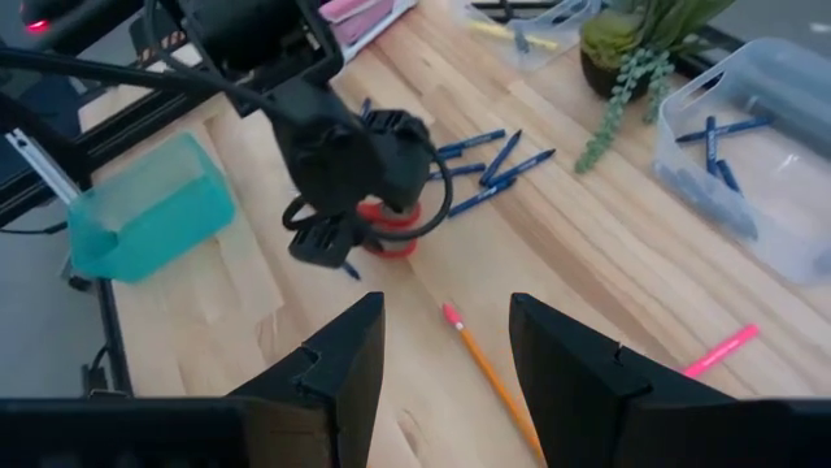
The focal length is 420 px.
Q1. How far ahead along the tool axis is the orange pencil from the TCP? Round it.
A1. 27 cm.

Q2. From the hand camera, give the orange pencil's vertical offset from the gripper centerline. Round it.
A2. Down by 16 cm.

